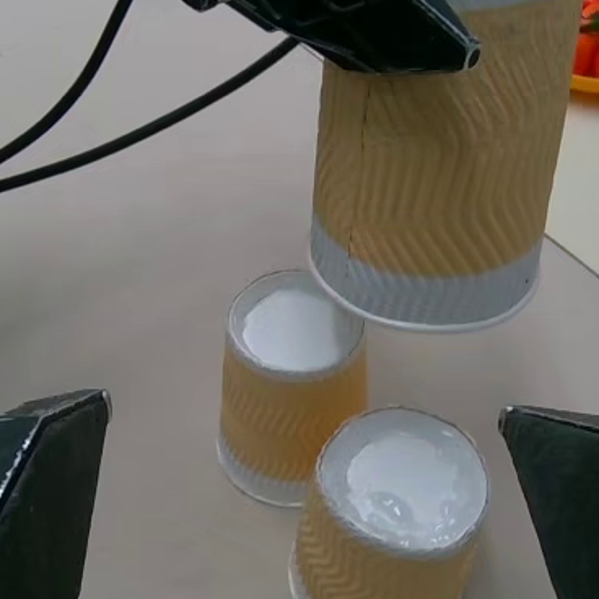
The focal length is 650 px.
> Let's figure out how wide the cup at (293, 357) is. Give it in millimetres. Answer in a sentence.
From the image, the width of the cup at (293, 357) is estimated at 55 mm.
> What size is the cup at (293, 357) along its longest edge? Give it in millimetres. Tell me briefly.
Tip to tip, the cup at (293, 357) measures about 99 mm.
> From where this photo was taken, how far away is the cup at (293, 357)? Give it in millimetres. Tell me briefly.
The camera depth at the cup at (293, 357) is 231 mm.
